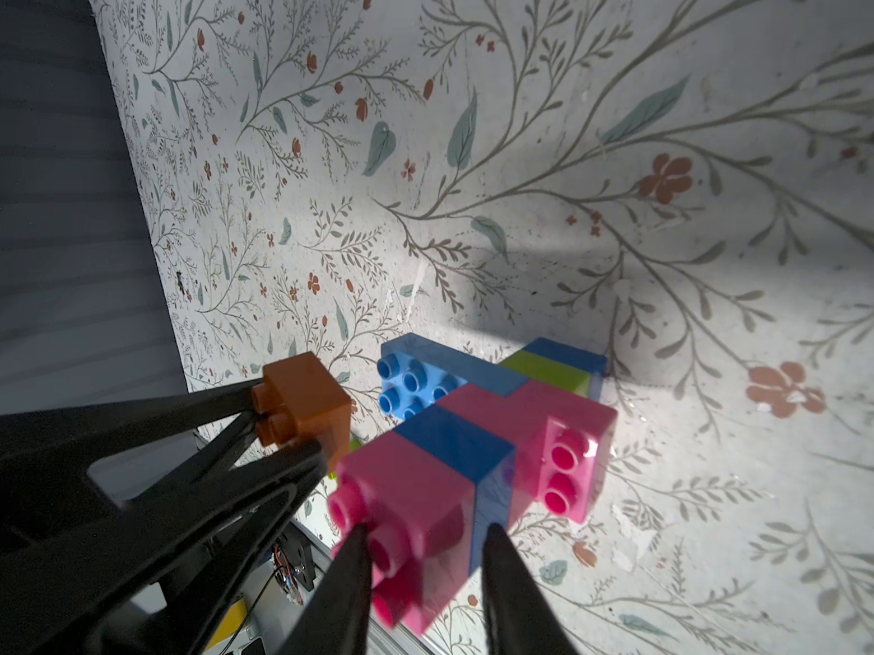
Which is closest to the gripper fingers — the pink end brick seen at (401, 493) or the lime-green brick seen at (536, 367)?
=> The pink end brick
